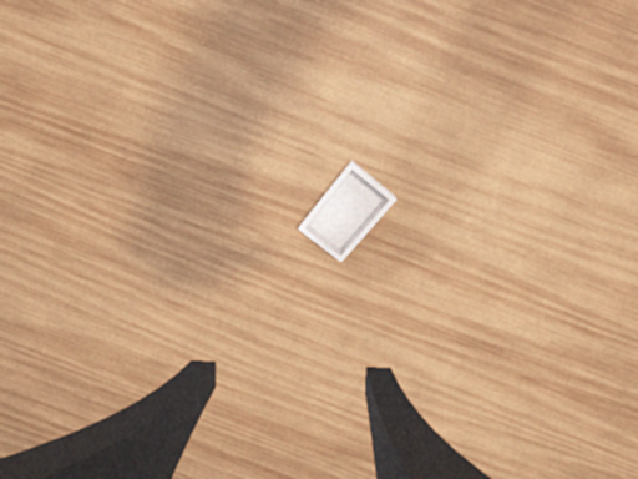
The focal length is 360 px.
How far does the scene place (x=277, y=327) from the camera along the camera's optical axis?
46.3 centimetres

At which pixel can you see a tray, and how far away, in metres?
(347,211), 0.406 metres

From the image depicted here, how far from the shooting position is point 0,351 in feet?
1.719

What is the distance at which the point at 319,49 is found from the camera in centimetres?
36.3

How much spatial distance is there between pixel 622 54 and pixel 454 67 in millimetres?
153

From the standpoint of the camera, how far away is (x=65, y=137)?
41.8cm

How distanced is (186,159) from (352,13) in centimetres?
23.3

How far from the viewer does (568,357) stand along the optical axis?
17.06 inches

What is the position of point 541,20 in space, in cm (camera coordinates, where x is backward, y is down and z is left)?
(-33.6, -20.5, -20.9)

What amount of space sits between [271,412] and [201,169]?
13.57 inches

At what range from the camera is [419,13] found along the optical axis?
1.130 ft

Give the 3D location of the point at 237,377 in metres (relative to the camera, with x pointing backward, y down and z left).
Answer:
(-0.493, 0.190, 0.113)

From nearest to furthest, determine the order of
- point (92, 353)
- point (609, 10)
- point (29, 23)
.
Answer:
point (609, 10), point (29, 23), point (92, 353)

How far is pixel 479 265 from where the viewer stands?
411 mm

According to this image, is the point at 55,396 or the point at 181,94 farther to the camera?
the point at 55,396

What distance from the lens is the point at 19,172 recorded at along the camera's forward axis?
0.437 m

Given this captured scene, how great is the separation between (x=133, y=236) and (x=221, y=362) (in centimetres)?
20.2

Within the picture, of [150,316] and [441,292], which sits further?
[150,316]
